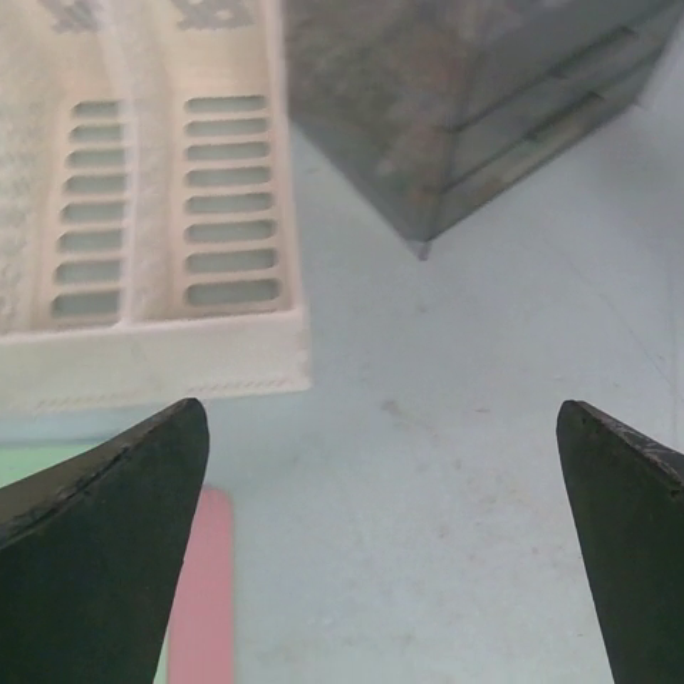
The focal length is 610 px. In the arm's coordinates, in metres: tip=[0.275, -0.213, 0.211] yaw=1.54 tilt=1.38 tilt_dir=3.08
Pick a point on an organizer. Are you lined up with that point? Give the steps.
Organizer: pixel (40, 238)
Going straight down, the gripper lands at: (341, 556)
Error right in the picture ≈ -0.197 m
Error up in the picture ≈ 0.189 m
Picture right, in the arm's axes = (cos(yaw), sin(yaw)) = (cos(1.54), sin(1.54)) = (0.031, 1.000)
Picture up, in the arm's axes = (-sin(yaw), cos(yaw)) = (-1.000, 0.031)
Move = error right * picture right + error up * picture up = -0.197 * (0.031, 1.000) + 0.189 * (-1.000, 0.031) = (-0.195, -0.191) m
New position = tip + move = (0.275, -0.213) + (-0.195, -0.191) = (0.080, -0.404) m
Length of the move = sqrt((-0.195)^2 + (-0.191)^2) = 0.273 m
Lined up (within 0.02 m)? 0.273 >= 0.02, so no
